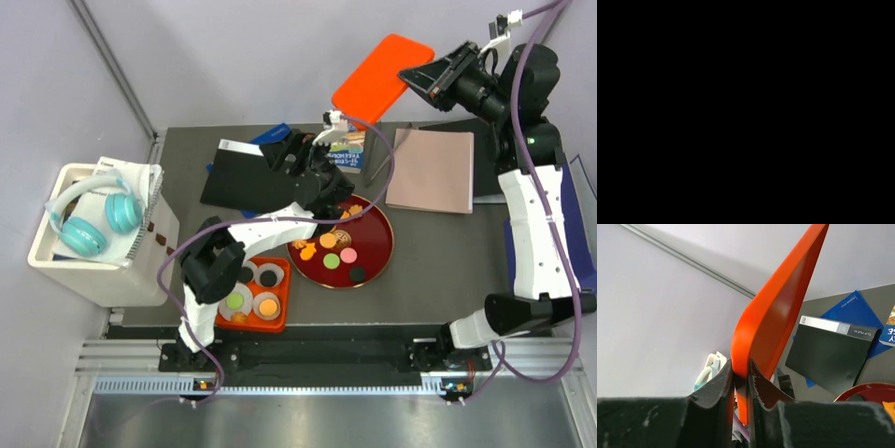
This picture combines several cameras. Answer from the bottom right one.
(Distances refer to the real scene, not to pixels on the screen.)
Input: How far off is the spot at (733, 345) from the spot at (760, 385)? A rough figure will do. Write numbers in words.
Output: Three centimetres
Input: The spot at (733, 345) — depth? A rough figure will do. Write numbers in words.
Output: Eleven centimetres
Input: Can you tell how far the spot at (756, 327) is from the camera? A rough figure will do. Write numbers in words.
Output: Ten centimetres
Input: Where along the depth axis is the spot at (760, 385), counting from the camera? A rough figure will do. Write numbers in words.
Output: Nine centimetres
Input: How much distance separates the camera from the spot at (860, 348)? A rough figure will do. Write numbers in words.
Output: Fifty-seven centimetres
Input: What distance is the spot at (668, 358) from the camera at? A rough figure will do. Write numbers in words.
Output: Eighty-two centimetres
